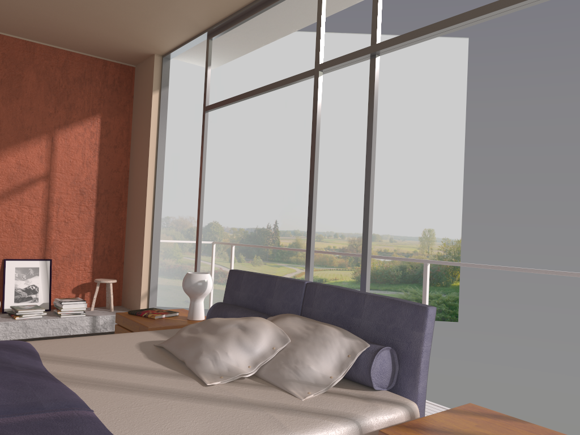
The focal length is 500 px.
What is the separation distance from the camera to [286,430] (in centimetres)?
168

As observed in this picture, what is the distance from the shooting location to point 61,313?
16.7 feet

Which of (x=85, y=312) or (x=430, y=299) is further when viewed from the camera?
(x=430, y=299)

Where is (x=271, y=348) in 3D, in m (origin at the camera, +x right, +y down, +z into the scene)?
(-0.09, 0.61, 2.33)

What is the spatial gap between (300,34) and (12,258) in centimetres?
1980

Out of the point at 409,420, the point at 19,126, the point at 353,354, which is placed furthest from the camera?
the point at 19,126

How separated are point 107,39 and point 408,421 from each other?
4.85m

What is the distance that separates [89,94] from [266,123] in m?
17.2

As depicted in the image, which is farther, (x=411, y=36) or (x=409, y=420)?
(x=411, y=36)

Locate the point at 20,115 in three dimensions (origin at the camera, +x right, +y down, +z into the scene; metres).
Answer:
(-2.85, -1.07, 5.30)

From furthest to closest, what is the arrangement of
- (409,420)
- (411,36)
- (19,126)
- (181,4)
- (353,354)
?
(19,126), (181,4), (411,36), (353,354), (409,420)

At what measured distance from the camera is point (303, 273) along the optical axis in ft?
73.4

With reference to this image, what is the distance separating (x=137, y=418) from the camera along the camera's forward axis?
5.66 ft

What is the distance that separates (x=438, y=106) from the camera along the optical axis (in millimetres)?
22466

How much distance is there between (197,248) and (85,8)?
2404mm

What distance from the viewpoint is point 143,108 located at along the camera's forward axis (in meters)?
5.80

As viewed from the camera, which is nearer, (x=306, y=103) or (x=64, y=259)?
(x=64, y=259)

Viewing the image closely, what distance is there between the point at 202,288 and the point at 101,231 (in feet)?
9.03

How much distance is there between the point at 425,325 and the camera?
86.3 inches

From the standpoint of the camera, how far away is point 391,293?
876 inches

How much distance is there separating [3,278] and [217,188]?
1749 cm

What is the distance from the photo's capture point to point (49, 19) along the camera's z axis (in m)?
4.80

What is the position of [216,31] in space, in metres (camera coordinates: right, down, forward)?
(-0.71, -1.78, 4.81)
